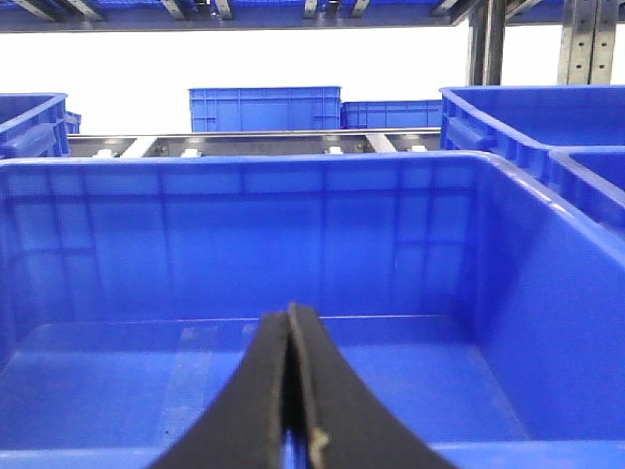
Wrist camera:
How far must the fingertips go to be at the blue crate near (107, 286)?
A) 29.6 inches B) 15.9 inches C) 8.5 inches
B)
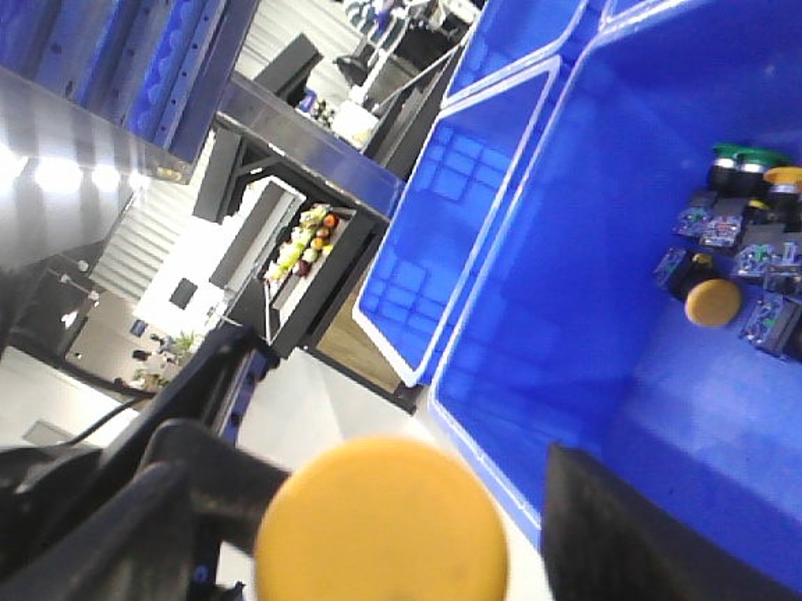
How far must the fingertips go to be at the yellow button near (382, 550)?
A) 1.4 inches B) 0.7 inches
B)
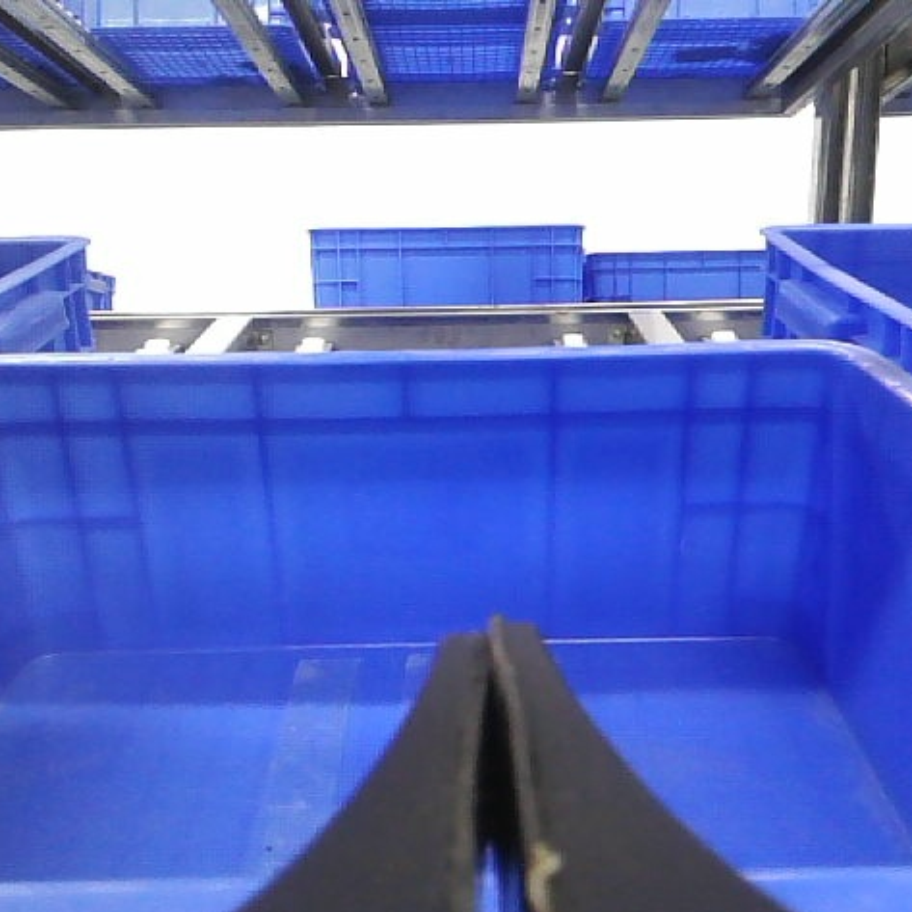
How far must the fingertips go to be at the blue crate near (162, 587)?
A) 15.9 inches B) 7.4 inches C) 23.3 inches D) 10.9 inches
A)
